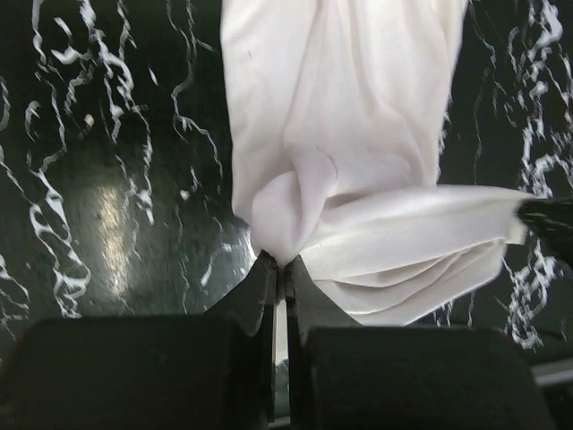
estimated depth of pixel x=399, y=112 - 31 centimetres
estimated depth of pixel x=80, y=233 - 28 centimetres
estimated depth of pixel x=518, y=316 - 39 centimetres
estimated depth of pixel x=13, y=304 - 27 centimetres
